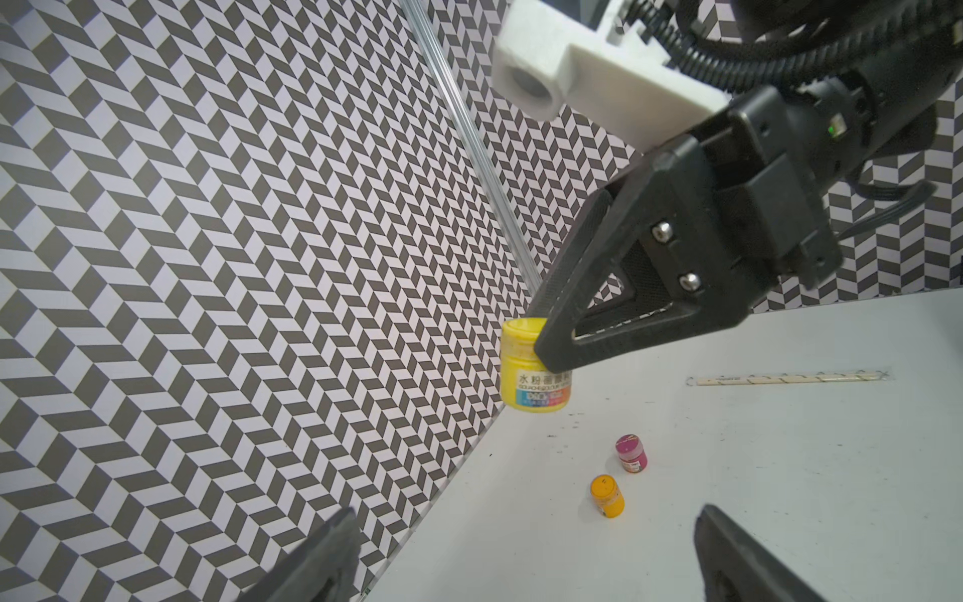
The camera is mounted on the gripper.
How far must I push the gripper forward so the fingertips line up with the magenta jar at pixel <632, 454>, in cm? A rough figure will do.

Approx. 25 centimeters.

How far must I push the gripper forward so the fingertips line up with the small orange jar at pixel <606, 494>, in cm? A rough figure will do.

Approx. 21 centimeters.

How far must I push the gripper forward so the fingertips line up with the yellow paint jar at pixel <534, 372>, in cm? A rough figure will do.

Approx. 6 centimeters.

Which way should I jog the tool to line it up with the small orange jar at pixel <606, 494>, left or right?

Right.

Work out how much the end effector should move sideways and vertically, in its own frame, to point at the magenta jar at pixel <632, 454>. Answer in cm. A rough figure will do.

15 centimeters to the right and 24 centimeters down.

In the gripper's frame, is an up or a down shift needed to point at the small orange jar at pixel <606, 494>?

Down.

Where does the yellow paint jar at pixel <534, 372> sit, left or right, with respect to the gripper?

Right.

